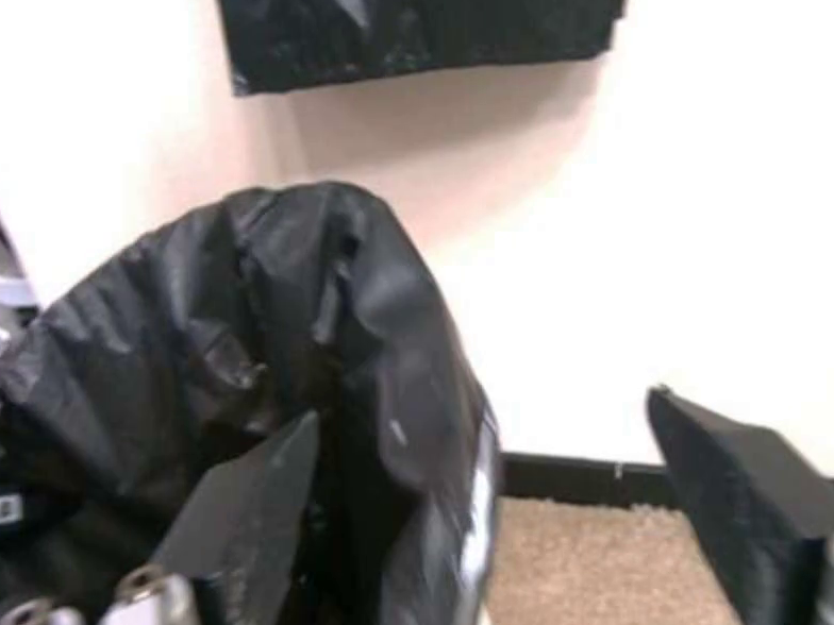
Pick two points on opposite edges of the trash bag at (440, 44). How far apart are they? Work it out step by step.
Real span ≈ 30.8 cm
Edges: (228, 44), (609, 44)
Span in the image = 609 - 228 = 381 px
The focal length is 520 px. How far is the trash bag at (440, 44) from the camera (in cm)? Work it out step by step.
Depth = focal length × real span / span in the image = 520 × 30.8 / 381 = 42.0 cm
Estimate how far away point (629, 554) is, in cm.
63.0
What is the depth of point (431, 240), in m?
0.567
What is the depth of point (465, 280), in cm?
58.4
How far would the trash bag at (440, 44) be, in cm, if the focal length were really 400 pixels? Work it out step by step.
Depth = focal length × real span / span in the image = 400 × 30.8 / 381 = 32.3 cm
